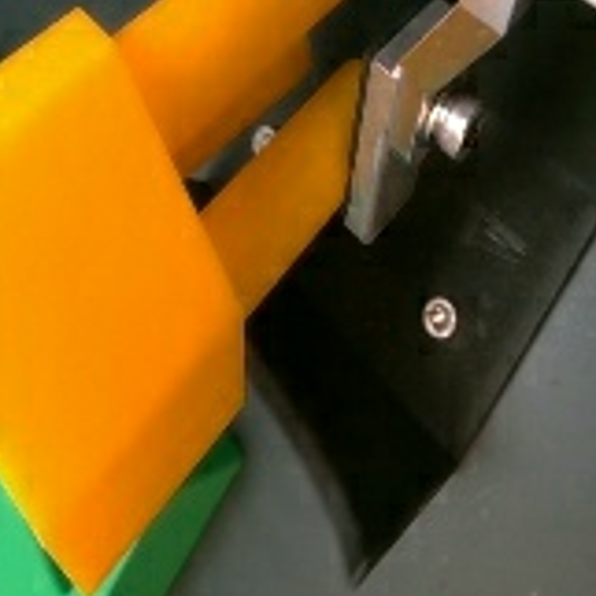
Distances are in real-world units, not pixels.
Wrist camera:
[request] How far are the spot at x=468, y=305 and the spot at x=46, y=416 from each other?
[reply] 12.6 centimetres
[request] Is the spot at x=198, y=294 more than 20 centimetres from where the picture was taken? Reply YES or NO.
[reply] NO
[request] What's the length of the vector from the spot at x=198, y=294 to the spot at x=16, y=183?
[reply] 3.5 centimetres
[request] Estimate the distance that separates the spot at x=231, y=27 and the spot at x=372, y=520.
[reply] 8.5 centimetres
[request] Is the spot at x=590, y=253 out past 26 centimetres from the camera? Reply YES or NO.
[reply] NO
